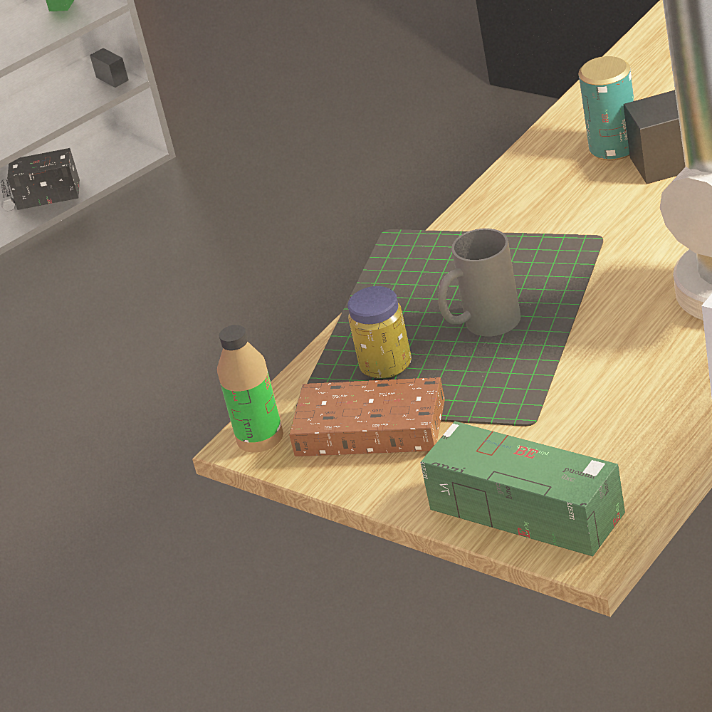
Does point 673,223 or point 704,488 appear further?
point 673,223

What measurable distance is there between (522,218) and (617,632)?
679 millimetres

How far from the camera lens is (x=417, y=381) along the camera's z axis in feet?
8.411

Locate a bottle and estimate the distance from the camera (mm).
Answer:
[248, 392], 2521 mm

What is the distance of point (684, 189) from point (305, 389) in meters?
0.488

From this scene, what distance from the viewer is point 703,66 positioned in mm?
2428

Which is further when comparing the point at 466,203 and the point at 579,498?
the point at 466,203

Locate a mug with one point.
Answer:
(483,283)

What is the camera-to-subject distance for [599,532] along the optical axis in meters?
2.335

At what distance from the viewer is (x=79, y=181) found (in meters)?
4.405

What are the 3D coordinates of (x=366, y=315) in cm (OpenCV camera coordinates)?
(1.2, -4.7, 257.7)

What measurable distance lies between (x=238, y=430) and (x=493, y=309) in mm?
336

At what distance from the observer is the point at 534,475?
7.701 ft

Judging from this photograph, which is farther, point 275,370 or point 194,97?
point 194,97

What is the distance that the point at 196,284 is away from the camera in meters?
4.078

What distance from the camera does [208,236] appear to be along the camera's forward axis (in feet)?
13.771

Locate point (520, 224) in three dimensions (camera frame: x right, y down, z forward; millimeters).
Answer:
(207, -166, 2842)

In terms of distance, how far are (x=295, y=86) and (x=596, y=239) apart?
1.892 metres

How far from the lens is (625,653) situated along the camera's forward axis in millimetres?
3155
